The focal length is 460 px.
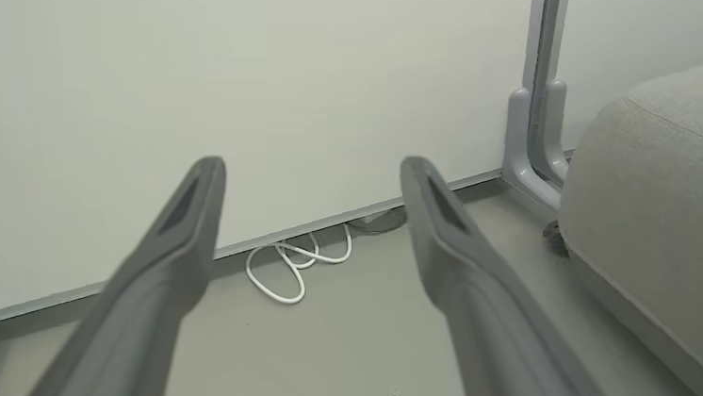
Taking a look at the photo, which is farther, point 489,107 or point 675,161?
point 489,107

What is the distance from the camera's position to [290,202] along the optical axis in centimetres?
78.9

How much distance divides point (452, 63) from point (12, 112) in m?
0.649

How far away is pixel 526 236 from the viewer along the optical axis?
874 mm

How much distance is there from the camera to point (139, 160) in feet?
2.150

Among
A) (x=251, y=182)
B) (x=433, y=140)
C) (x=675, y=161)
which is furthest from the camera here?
(x=433, y=140)

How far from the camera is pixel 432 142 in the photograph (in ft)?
2.721

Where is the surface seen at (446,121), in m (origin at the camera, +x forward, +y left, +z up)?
(0.814, -0.168, 0.137)

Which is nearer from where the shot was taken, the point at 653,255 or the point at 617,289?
the point at 653,255

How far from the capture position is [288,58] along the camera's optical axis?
65.1 cm

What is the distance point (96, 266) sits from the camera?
72.4 cm

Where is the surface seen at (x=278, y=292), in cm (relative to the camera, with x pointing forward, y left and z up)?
(80.5, 12.4, -15.9)

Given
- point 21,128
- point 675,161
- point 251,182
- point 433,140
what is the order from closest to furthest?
point 675,161 → point 21,128 → point 251,182 → point 433,140

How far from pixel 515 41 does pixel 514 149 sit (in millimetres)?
215

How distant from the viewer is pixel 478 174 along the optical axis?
0.911m

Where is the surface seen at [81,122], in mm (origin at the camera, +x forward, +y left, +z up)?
(598, 366, 102)

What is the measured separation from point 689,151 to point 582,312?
329mm

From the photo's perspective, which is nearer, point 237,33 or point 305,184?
point 237,33

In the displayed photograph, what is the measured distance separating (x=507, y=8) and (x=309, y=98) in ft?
1.176

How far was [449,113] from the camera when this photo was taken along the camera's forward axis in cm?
80.7

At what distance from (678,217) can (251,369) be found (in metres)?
0.570

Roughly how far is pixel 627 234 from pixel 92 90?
693 mm

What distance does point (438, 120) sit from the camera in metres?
0.808
